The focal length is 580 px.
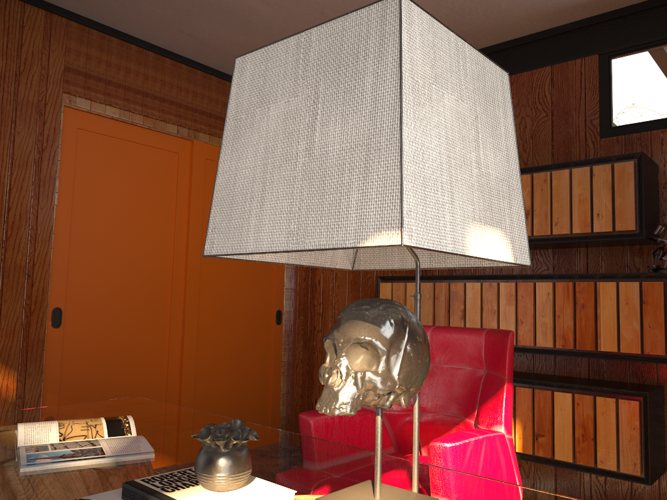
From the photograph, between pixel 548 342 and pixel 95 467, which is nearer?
pixel 95 467

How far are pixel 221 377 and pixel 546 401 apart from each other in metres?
2.09

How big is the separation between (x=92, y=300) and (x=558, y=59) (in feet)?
9.54

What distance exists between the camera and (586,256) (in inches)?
117

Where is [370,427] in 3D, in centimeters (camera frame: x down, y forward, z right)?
(66, 214, 14)

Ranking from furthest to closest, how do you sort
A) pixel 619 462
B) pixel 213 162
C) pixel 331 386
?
1. pixel 213 162
2. pixel 619 462
3. pixel 331 386

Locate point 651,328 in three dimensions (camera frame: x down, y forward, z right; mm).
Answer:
(337, 2478, 1362)

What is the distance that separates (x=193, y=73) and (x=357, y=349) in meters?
3.41

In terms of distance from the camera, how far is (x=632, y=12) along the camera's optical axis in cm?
292

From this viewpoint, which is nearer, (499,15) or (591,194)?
(591,194)

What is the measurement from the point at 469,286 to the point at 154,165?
2.03 m

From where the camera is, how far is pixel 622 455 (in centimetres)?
251

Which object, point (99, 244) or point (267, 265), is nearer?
point (99, 244)

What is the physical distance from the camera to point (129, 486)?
1.02 meters

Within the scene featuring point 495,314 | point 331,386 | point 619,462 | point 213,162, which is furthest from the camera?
point 213,162

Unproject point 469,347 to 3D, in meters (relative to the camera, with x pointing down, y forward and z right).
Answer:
(0.37, 2.22, 0.52)

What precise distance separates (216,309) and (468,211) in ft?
11.0

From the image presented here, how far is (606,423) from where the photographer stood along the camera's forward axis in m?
2.56

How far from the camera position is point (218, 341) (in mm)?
3856

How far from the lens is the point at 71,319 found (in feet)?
10.3

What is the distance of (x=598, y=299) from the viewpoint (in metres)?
2.62

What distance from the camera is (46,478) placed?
1.27 metres

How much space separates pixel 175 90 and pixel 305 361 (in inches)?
80.9
